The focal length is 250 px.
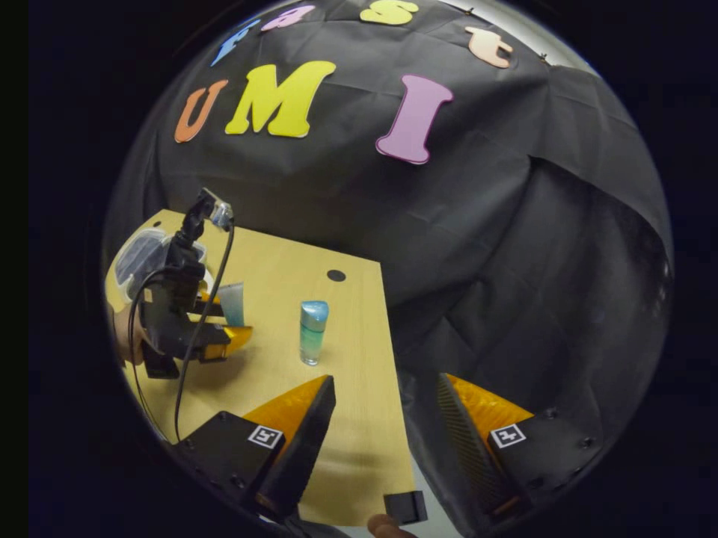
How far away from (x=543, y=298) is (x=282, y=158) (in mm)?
950

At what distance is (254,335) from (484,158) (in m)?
0.865

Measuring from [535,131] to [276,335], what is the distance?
1076 mm

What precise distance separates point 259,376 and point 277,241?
1.848ft

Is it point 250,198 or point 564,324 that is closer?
point 564,324

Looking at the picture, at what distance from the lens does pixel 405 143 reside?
2.049ft

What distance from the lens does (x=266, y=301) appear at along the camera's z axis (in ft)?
1.833

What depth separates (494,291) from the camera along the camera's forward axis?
31.33 inches

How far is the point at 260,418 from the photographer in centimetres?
8.5

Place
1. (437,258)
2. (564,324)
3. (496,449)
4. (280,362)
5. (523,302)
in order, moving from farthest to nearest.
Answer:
(437,258)
(523,302)
(564,324)
(280,362)
(496,449)

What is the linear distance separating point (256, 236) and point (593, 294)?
3.569ft

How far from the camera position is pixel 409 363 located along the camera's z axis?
1.182m

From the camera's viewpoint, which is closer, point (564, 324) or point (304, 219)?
point (564, 324)

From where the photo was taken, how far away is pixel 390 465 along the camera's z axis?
27.2cm

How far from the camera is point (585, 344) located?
0.428 metres

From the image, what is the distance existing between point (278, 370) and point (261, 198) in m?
0.619

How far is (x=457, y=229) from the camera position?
0.806 metres

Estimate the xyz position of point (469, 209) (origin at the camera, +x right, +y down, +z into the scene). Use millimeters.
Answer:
(371, -241, 763)

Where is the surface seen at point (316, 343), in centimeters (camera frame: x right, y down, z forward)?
(-7.4, 14.2, 39.9)

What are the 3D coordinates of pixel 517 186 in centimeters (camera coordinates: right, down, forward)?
(54.7, -35.3, 69.9)

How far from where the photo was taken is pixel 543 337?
0.572 metres

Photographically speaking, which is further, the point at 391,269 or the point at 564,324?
the point at 391,269

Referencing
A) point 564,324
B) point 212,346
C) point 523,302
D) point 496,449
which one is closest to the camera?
point 496,449
